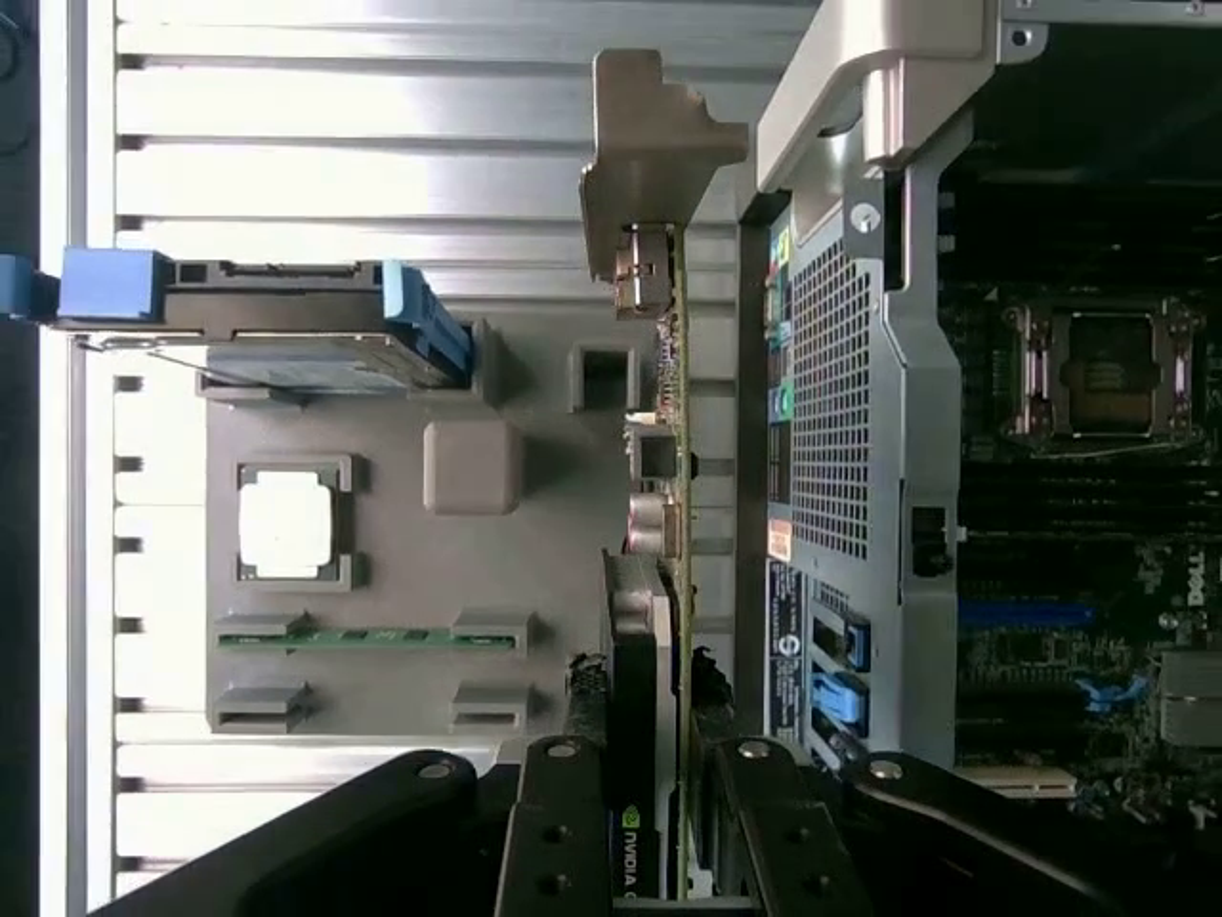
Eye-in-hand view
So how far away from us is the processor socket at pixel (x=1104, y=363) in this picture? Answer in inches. 14.3 inches
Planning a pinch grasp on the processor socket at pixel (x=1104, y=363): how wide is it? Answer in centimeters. 8.6 centimeters
